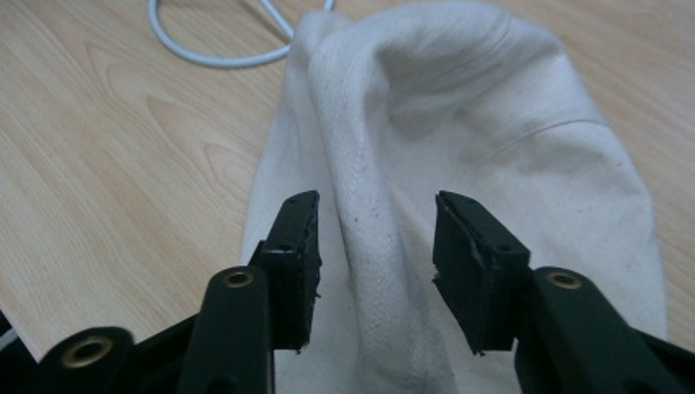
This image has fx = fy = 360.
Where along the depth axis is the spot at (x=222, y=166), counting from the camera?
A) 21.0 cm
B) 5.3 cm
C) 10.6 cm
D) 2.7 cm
A
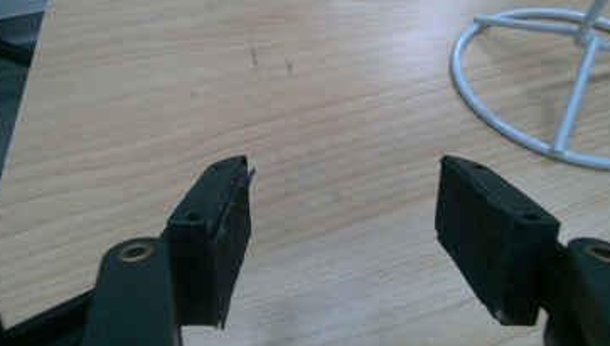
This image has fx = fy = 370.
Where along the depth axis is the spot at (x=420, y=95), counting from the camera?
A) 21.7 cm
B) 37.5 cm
A
